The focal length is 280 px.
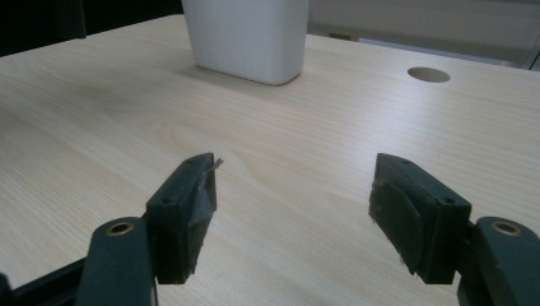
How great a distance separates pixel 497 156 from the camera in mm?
221

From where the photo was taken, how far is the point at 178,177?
0.08 m

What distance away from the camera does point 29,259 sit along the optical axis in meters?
0.16

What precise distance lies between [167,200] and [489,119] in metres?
0.31

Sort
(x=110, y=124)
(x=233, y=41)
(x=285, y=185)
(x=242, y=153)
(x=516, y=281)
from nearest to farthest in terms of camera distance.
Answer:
(x=516, y=281)
(x=285, y=185)
(x=242, y=153)
(x=110, y=124)
(x=233, y=41)

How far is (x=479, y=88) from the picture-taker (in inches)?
12.47

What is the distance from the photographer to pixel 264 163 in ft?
0.71

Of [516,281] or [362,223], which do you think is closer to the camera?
[516,281]

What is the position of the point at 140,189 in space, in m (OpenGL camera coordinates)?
(-0.092, -0.026, -0.198)

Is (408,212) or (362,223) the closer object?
(408,212)

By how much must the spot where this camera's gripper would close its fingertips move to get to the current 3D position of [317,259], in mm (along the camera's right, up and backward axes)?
(18, -53, -41)

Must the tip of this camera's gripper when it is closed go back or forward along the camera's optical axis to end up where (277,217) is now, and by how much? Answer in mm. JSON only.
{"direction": "forward", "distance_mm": 64}

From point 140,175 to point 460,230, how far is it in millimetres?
202

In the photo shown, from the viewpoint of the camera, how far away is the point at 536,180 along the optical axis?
0.20 metres

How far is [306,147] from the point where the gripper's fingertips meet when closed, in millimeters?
123

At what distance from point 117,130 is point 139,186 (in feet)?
0.28

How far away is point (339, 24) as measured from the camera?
63.75 inches

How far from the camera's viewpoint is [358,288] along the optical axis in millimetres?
140

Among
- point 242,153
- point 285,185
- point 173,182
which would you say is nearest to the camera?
point 173,182

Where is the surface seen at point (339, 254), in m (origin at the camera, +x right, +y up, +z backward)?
(0.039, -0.057, -0.156)

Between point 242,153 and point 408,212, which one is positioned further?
point 242,153

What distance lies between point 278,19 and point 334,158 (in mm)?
153

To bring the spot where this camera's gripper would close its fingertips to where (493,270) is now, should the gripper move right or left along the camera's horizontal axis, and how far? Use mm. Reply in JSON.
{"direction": "right", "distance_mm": 36}

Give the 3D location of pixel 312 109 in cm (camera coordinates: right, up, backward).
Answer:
(4.4, 4.5, -28.4)

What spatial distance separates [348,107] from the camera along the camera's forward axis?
0.934ft

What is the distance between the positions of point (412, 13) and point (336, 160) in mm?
1525

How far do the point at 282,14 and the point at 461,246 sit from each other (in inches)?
10.31
